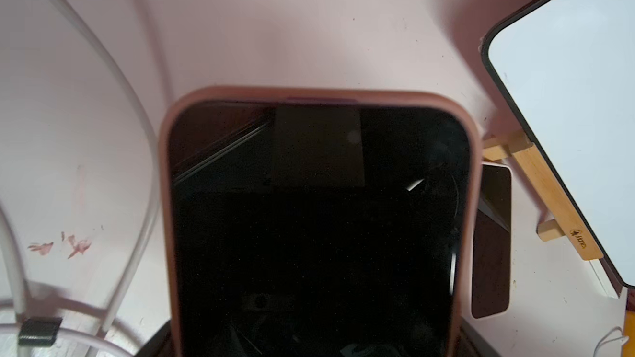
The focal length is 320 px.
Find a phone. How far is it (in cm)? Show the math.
Location: (318, 190)
Edges: (168, 263), (470, 263)
Size in pixels = 470 - 168 = 302 px
Actual size ≈ 7.6 cm
Distance = focal length · actual size / size in pixels = 320 · 7.6 / 302 = 8.1 cm
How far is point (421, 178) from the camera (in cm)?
7.7
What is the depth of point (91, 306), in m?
0.171
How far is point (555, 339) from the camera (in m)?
0.427
